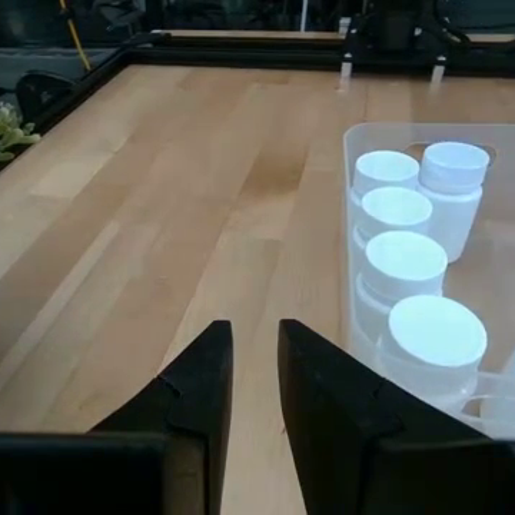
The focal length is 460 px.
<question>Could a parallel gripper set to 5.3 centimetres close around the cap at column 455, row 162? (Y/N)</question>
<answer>Y.</answer>
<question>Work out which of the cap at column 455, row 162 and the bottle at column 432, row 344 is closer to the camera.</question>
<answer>The bottle.</answer>
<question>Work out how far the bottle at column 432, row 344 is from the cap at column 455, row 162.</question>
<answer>Roughly 14.5 centimetres.</answer>
